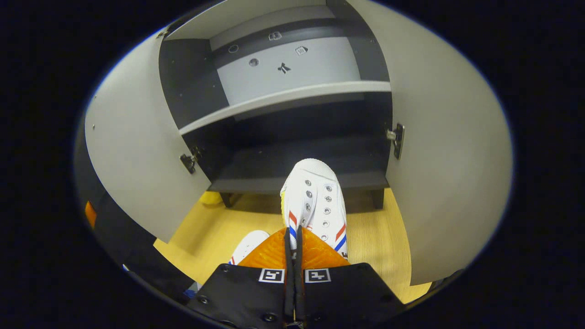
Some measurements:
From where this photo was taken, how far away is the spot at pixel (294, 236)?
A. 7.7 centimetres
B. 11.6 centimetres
B
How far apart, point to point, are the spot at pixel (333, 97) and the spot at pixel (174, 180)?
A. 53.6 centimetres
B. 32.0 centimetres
A
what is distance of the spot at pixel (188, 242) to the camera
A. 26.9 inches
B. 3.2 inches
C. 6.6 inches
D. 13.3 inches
D
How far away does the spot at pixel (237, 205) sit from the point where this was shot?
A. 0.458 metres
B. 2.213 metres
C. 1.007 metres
A
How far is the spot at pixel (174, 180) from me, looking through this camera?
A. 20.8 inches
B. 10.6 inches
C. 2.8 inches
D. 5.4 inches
B
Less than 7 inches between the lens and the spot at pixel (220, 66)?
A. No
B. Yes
A
